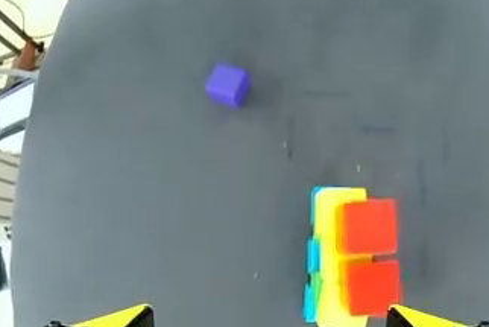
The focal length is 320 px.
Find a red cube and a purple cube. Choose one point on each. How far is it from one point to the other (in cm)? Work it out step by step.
Red cube: pixel (368, 222), depth ≈ 17.2 cm
Purple cube: pixel (227, 87), depth ≈ 27.7 cm
Offset in the image plane ≈ 15.0 cm
Depth offset = 27.7 − 17.2 = 10.5 cm
Total distance = √(offset in the image plane² + depth offset²) = √(15.0² + 10.5²) = 18.3 cm
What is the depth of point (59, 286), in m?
0.280
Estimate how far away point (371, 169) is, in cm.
29.8
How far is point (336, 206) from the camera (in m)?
0.191
